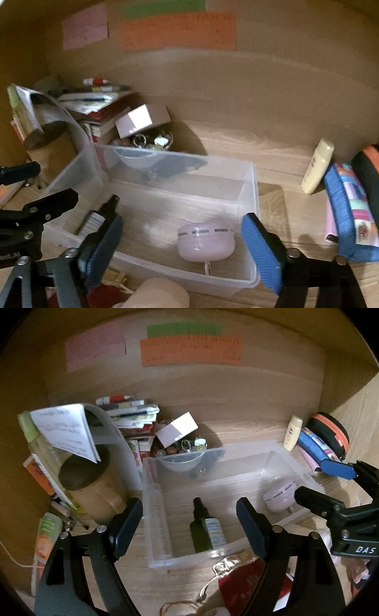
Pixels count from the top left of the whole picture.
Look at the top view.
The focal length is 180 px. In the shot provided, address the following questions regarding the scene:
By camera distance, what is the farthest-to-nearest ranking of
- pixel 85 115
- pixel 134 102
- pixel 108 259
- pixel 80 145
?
pixel 134 102, pixel 80 145, pixel 85 115, pixel 108 259

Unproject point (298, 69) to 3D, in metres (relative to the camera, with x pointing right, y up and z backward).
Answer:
(0.170, 0.135, -0.227)

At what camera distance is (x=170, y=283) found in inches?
5.29

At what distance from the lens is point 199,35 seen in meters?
0.25

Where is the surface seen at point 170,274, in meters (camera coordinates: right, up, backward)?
(-0.014, -0.091, -0.118)

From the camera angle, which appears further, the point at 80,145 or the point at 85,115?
the point at 80,145

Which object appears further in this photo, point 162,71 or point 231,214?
point 162,71

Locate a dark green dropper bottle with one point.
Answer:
[95, 218]

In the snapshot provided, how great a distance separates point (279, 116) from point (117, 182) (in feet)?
1.00

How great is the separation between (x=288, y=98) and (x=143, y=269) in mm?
308

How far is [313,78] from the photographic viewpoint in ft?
0.74

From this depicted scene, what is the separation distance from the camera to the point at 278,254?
6.8 centimetres

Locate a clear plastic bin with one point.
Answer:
[252, 185]

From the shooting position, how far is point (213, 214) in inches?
9.98

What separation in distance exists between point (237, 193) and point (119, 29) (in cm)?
35.5

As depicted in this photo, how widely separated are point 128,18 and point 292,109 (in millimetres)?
330

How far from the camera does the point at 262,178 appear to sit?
12.48 inches

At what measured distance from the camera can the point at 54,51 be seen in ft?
1.04

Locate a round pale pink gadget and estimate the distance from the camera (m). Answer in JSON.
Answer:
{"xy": [206, 240], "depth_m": 0.156}

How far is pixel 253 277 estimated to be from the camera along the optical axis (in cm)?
11.6
